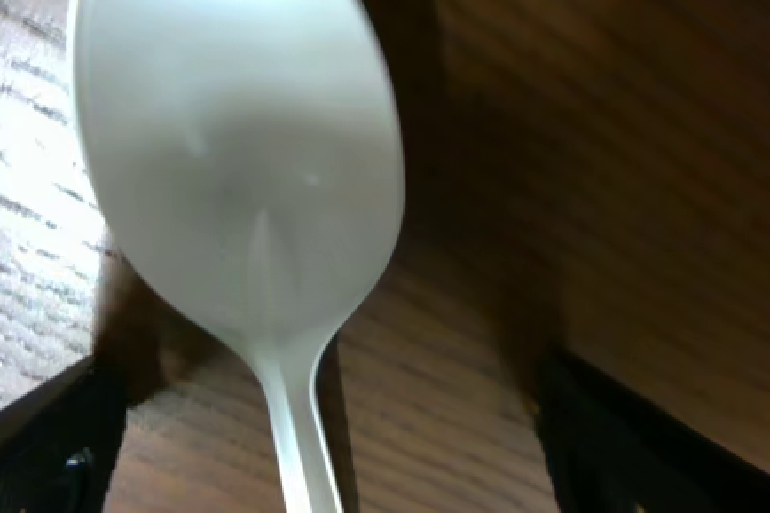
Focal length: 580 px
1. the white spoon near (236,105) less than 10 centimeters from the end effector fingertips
yes
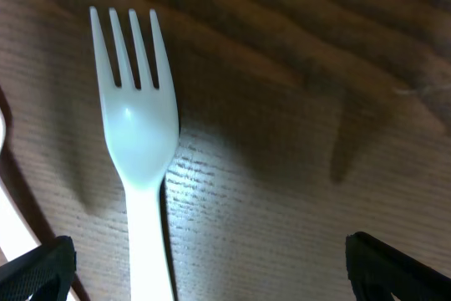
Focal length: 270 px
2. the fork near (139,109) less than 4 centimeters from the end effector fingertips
no
